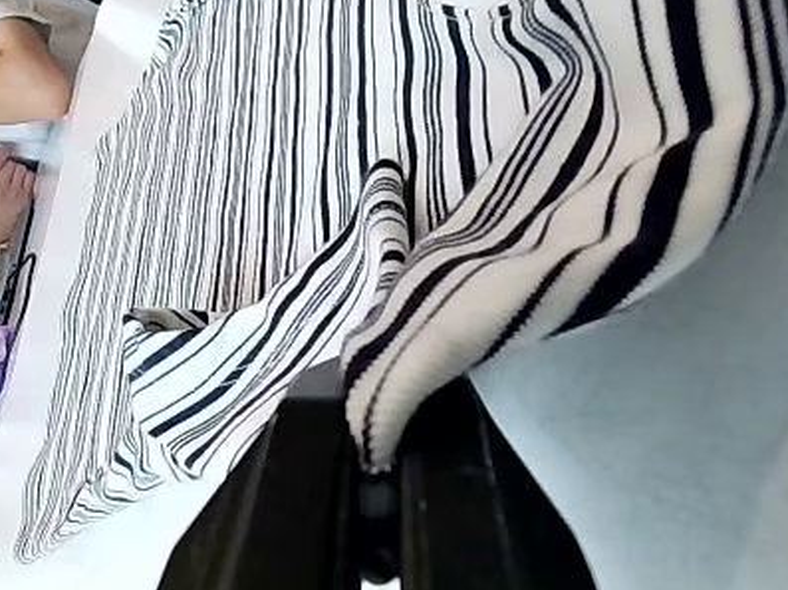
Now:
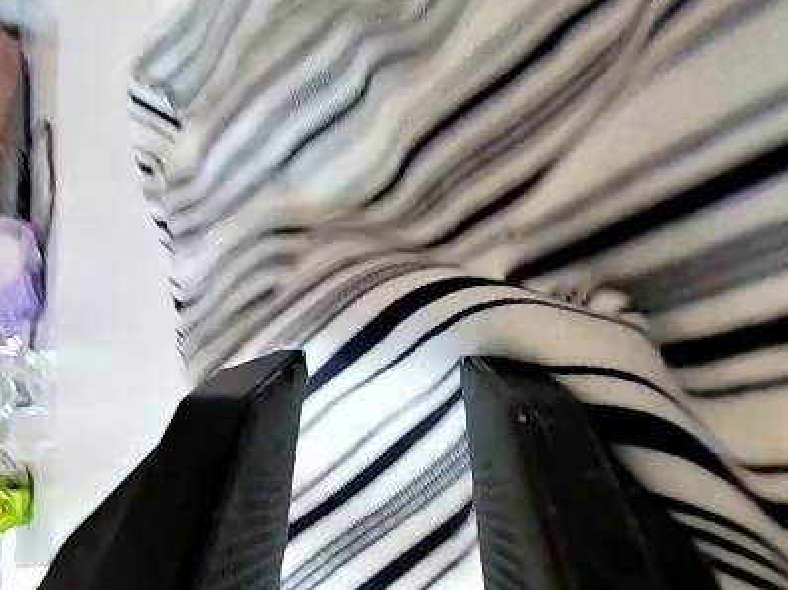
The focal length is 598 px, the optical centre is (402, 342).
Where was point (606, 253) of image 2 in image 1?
moved
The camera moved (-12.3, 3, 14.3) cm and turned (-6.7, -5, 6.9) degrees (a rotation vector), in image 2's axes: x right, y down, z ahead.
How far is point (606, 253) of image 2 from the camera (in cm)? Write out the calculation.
Match in image 1: it moved, so can't triangulate
Depth by eye ≈ 9.9 cm
